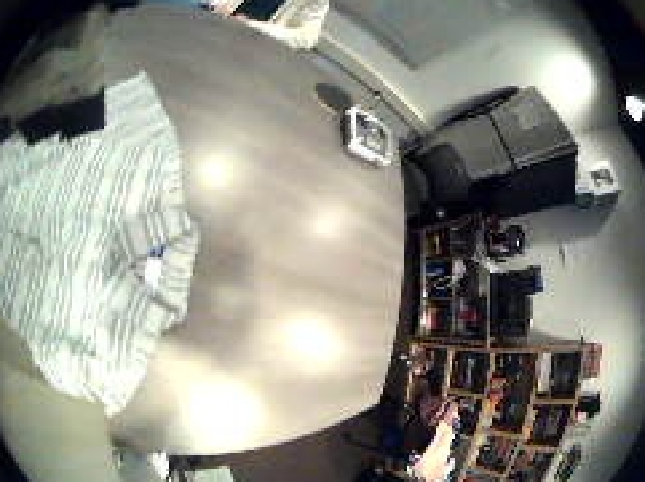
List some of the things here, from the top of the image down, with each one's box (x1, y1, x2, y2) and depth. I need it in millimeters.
- white electronic device: [340, 107, 396, 166]; 516 mm
- wooden shelf: [418, 335, 487, 351]; 1610 mm

